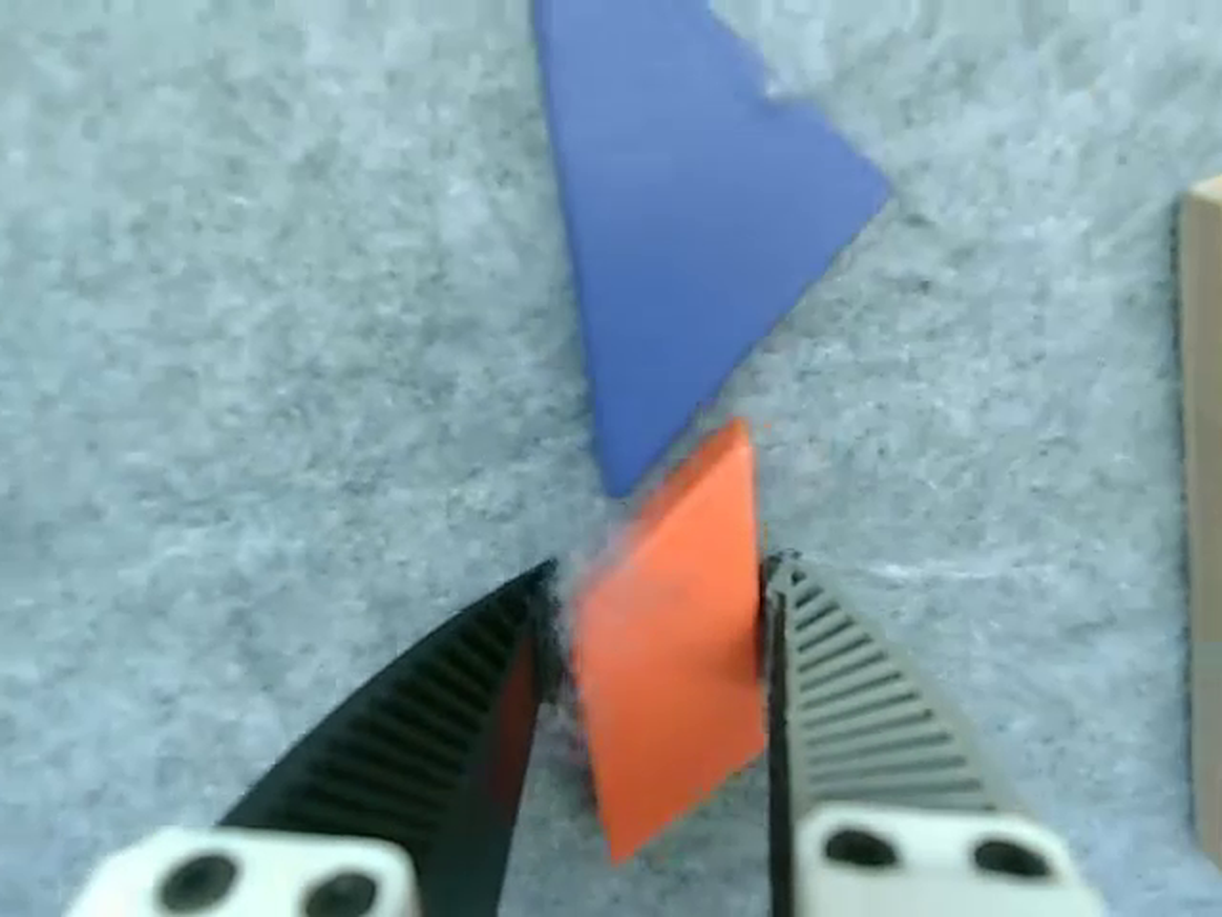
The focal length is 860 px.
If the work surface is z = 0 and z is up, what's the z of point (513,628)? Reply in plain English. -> Measured up from the work surface, point (513,628) is at 0.7 inches.
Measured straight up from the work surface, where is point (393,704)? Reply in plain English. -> Relative to the work surface, the height of point (393,704) is 1.5 inches.
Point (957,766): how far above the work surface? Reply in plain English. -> Measured up from the work surface, point (957,766) is at 1.9 inches.
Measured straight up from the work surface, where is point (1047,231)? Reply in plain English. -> Relative to the work surface, the height of point (1047,231) is 0.0 inches.
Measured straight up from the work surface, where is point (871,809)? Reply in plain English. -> Relative to the work surface, the height of point (871,809) is 2.2 inches.
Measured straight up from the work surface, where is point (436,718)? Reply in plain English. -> Point (436,718) is 1.5 inches above the work surface.
